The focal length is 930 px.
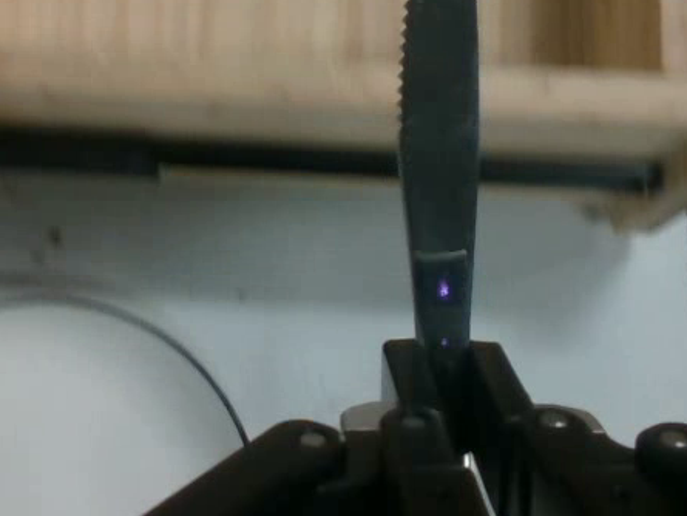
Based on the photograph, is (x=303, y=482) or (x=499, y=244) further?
(x=499, y=244)

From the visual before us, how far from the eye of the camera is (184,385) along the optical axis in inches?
15.09

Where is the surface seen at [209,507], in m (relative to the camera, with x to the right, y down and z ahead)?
(-0.017, 0.031, 0.116)

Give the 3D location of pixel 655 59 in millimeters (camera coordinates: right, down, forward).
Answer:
(101, -65, 311)

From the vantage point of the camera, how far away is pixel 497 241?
0.415 meters

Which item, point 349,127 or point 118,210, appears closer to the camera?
point 349,127

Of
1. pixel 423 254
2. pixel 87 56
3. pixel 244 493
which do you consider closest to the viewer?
pixel 244 493

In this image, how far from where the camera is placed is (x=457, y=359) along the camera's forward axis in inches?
6.96

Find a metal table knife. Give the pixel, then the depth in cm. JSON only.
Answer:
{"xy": [439, 119], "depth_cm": 17.4}

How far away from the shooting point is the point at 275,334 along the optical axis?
40.5 cm

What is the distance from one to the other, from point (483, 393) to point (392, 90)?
166mm

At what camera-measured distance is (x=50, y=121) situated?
324 mm

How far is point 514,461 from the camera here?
141 millimetres

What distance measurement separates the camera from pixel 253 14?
40.2 centimetres

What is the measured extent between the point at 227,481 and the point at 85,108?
21.8 centimetres

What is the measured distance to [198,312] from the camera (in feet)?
1.333

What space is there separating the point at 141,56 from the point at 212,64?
0.024m

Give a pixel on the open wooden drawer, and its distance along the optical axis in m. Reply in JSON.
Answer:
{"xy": [179, 87], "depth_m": 0.303}

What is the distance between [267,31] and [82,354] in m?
0.159
